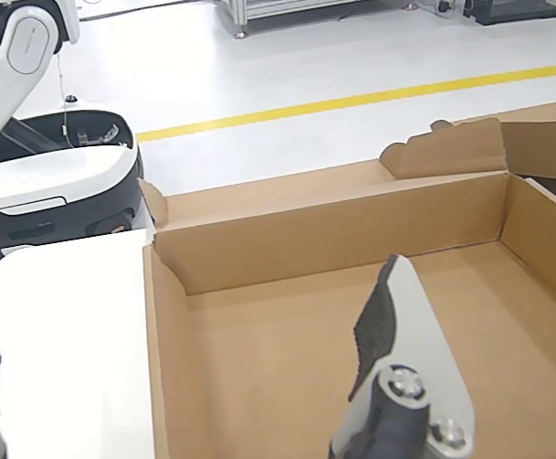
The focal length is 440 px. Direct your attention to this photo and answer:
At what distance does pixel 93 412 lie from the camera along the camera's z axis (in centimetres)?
31.4

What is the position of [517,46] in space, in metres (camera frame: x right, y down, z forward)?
(1.243, -0.966, 2.632)

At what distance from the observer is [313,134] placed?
200.6cm

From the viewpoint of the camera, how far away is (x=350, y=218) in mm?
405

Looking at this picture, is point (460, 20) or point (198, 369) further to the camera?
point (460, 20)

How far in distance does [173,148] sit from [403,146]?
1507 mm

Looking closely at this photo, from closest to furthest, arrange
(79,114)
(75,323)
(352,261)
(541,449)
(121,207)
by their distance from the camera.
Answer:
(541,449), (75,323), (352,261), (121,207), (79,114)

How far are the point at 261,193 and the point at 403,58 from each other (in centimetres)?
225.2

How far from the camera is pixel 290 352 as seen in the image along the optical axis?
0.349 metres

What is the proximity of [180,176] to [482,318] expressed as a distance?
154.9cm

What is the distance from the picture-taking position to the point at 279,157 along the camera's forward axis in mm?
1875

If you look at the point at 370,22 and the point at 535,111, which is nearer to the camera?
the point at 535,111

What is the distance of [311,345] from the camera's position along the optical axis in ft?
1.168

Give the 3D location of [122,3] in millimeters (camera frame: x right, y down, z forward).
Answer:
(-1361, -2060, 3741)

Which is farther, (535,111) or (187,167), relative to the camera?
(187,167)

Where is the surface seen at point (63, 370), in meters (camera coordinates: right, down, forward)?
(-0.177, 0.120, 0.336)

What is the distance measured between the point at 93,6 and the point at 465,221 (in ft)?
14.067

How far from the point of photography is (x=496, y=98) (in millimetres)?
2201

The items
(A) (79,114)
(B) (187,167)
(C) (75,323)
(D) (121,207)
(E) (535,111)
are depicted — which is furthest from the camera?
(B) (187,167)

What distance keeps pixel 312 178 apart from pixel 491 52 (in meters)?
2.371

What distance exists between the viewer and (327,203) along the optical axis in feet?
1.294

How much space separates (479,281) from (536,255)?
48 millimetres

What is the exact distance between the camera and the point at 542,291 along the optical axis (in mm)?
398
